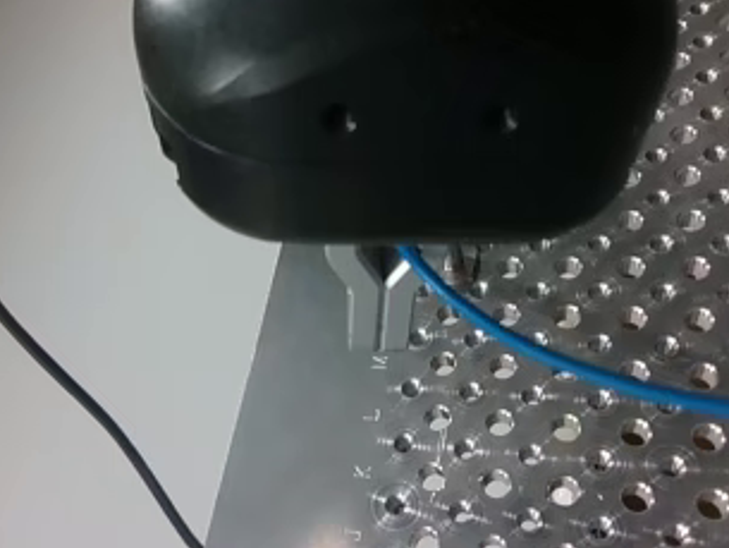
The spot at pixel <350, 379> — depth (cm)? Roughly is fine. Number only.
26
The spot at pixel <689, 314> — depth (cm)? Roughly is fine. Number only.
24
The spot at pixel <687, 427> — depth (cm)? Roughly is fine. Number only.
22
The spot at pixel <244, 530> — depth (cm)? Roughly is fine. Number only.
24
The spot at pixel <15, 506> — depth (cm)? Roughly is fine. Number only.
100
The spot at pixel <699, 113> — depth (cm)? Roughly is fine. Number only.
29
